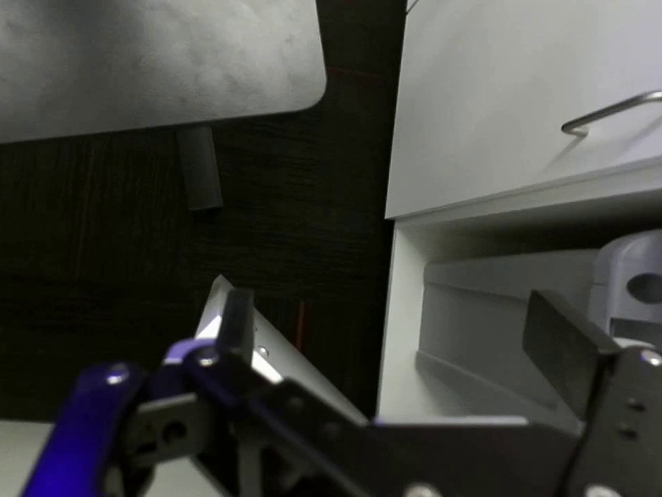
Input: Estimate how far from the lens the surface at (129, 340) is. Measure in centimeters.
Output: 106.7 cm
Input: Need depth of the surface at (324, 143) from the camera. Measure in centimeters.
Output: 117.5 cm
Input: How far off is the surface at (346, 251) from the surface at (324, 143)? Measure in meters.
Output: 0.257 m
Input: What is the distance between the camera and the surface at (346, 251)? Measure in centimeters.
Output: 118.9 cm
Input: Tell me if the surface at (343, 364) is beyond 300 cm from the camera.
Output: no
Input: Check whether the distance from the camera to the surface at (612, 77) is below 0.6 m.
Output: yes
